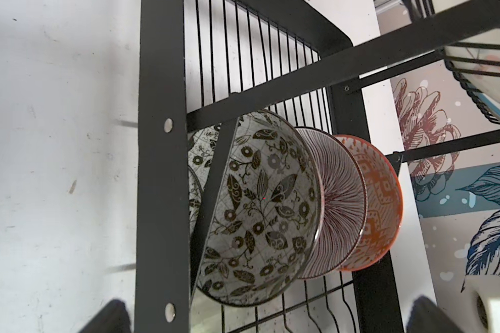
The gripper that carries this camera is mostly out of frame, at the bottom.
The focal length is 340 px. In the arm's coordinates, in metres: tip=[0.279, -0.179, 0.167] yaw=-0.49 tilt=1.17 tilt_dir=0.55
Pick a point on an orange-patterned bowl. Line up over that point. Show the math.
Orange-patterned bowl: pixel (385, 195)
Going straight down, the gripper lands at: (40, 307)
Error right in the picture ≈ 0.211 m
Error up in the picture ≈ 0.076 m
Picture right, in the arm's axes = (cos(yaw), sin(yaw)) = (cos(-0.49), sin(-0.49)) = (0.882, -0.471)
Picture up, in the arm's axes = (-sin(yaw), cos(yaw)) = (0.471, 0.882)
Move = error right × picture right + error up × picture up = 0.211 × (0.882, -0.471) + 0.076 × (0.471, 0.882) = (0.222, -0.032) m
Target = tip + move = (0.279, -0.179) + (0.222, -0.032) = (0.501, -0.211) m
Length of the move = √(0.222² + (-0.032)²) = 0.224 m
Lined up already (within 0.02 m)? 0.224 ≥ 0.02, so no
